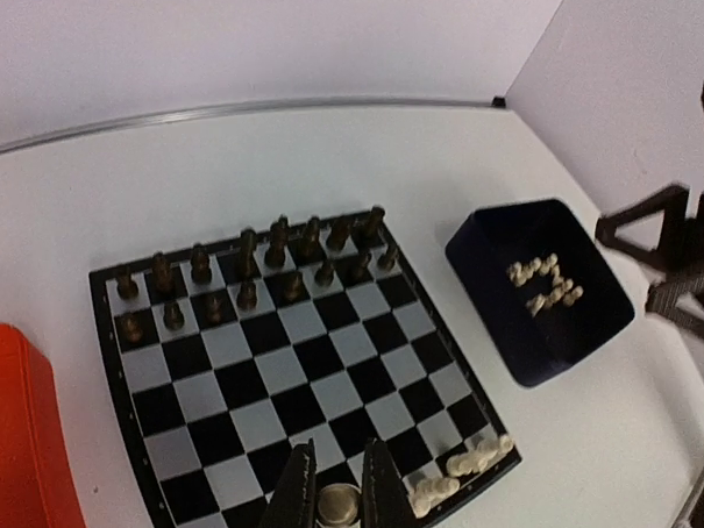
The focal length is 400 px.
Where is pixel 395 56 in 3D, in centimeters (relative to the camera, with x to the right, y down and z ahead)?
(6.8, -31.7, 54.9)

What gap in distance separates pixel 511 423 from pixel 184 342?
0.960 feet

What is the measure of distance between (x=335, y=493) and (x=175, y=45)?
472 mm

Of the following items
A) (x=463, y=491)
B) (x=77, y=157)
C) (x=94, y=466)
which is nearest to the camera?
(x=94, y=466)

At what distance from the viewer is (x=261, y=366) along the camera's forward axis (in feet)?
0.919

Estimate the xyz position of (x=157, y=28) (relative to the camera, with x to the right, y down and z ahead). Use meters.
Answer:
(-0.217, -0.265, 0.354)

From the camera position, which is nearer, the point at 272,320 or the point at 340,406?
the point at 340,406

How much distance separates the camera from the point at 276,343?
0.294 m

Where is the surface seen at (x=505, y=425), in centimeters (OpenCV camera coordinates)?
(14.2, 14.8, 32.6)

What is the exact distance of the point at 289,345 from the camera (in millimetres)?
296

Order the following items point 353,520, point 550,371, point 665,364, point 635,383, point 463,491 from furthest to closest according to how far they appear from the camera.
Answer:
point 665,364
point 635,383
point 550,371
point 463,491
point 353,520

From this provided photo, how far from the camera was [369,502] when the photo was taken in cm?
6.8

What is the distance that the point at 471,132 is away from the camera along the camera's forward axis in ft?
1.976

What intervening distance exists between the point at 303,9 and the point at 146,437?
48.3 cm

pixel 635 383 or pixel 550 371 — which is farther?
pixel 635 383

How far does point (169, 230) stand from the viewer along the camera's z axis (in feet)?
1.108

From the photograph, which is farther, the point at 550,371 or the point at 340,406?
the point at 550,371

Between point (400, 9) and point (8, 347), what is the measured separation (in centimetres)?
59.1

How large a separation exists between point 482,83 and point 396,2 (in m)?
0.289

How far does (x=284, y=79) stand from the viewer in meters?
0.503

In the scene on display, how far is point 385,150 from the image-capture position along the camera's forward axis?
0.498 m

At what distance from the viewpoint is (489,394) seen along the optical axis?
340mm
